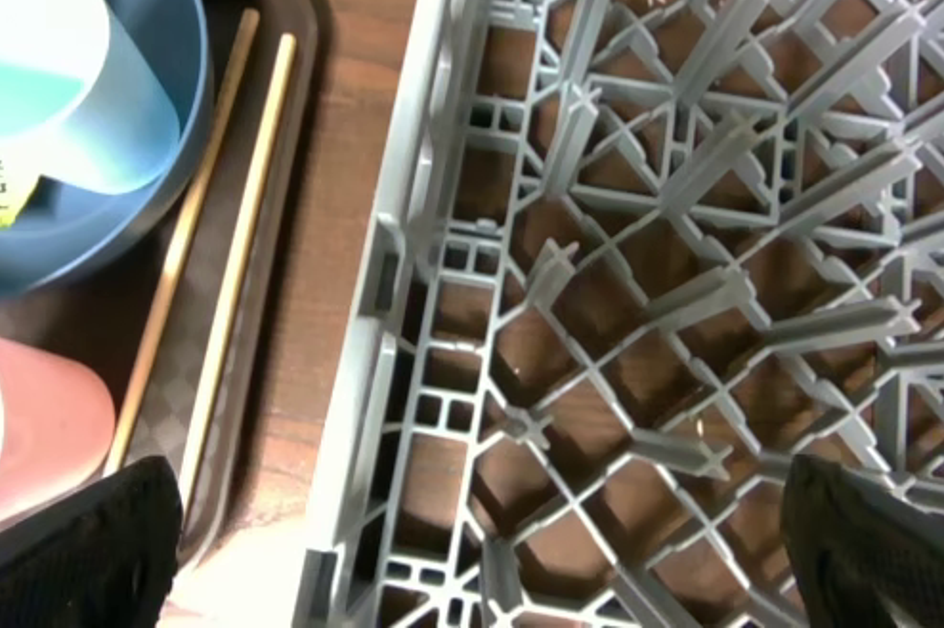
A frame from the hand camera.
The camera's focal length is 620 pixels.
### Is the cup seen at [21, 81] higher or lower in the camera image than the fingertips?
Higher

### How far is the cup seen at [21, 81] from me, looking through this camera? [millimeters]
259 millimetres

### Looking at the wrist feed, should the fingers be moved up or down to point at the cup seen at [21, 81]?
Up

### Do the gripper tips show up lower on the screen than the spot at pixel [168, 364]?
Yes

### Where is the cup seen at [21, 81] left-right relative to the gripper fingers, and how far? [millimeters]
Left: 190 millimetres

